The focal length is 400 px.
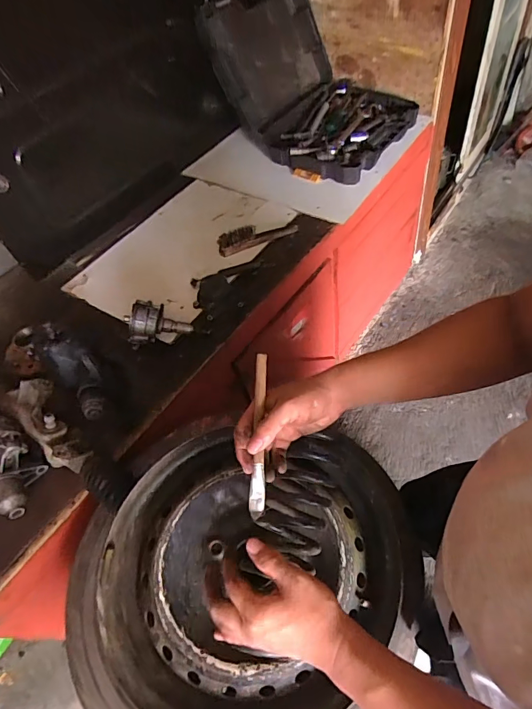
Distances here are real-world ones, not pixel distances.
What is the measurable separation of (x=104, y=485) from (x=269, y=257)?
25.47 inches

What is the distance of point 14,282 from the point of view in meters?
1.055

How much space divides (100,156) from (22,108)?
0.222 metres

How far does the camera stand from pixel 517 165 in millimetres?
2057

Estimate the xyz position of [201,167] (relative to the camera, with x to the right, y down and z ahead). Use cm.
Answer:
(-17.6, -54.9, 130.5)

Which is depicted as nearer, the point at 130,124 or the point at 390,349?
the point at 390,349

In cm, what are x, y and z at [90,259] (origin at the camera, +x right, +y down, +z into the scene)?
(-42.8, -22.8, 111.4)

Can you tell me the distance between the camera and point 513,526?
0.885 ft

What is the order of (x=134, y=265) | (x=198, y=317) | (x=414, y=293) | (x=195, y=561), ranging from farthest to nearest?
(x=414, y=293), (x=134, y=265), (x=198, y=317), (x=195, y=561)

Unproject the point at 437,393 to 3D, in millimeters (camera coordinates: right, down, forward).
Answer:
(196, 47, 432)

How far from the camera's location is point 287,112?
4.362 ft

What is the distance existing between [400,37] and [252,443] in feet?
4.520

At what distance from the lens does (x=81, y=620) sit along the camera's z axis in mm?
637

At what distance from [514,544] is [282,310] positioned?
833 mm

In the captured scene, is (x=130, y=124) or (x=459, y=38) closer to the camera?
(x=130, y=124)

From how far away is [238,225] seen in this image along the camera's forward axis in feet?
3.781

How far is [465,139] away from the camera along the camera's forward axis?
1.863 meters

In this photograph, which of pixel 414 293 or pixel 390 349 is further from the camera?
pixel 414 293

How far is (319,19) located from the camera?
4.497 ft

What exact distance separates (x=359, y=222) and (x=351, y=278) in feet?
0.800

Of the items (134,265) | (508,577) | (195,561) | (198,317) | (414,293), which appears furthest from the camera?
(414,293)

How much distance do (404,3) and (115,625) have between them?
155.9 cm

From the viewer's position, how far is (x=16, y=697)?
111.1 cm
